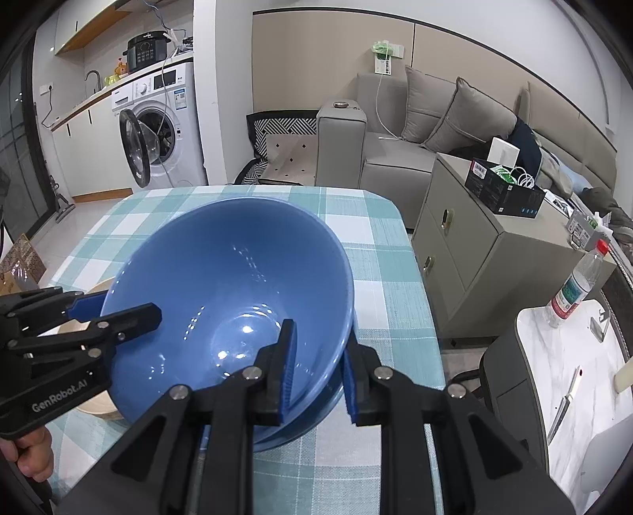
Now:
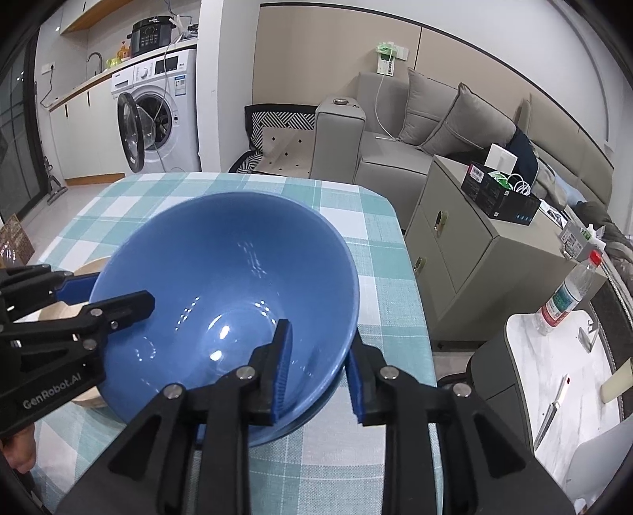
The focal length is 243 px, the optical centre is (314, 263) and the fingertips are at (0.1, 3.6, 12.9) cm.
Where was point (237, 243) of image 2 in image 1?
[238, 251]
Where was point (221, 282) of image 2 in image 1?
[224, 290]
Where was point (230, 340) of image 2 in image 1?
[236, 345]
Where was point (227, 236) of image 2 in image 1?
[229, 245]
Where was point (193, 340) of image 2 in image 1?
[200, 348]
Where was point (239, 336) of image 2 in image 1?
[245, 339]
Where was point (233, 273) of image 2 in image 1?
[235, 281]
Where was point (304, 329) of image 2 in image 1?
[308, 330]
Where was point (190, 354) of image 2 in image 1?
[198, 361]
